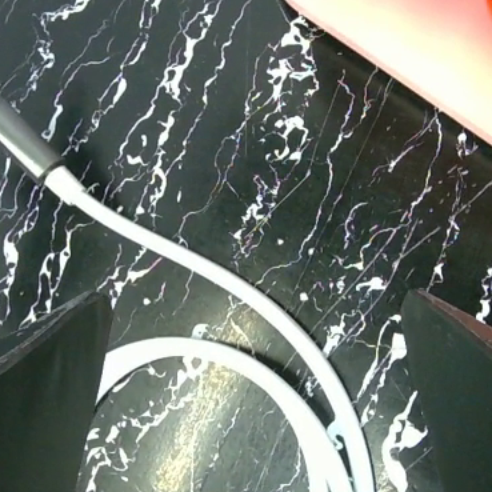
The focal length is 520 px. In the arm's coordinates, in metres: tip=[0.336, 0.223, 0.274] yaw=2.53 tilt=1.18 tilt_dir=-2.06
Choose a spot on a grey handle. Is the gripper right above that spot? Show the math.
Grey handle: pixel (4, 123)
Going straight down, the gripper lands at: (360, 350)
Offset right in the image: about -0.279 m
Offset up in the image: about 0.192 m
Image right, in the arm's axes = (cos(yaw), sin(yaw)) = (cos(2.53), sin(2.53)) = (-0.819, 0.574)
Image up, in the arm's axes = (-sin(yaw), cos(yaw)) = (-0.574, -0.819)
Move = offset right * image right + offset up * image up = -0.279 * (-0.819, 0.574) + 0.192 * (-0.574, -0.819) = (0.118, -0.317) m
New position = tip + move = (0.336, 0.223) + (0.118, -0.317) = (0.454, -0.094) m
Length of the move = sqrt(0.118^2 + (-0.317)^2) = 0.338 m
Lined up (within 0.02 m)? 0.338 >= 0.02, so no
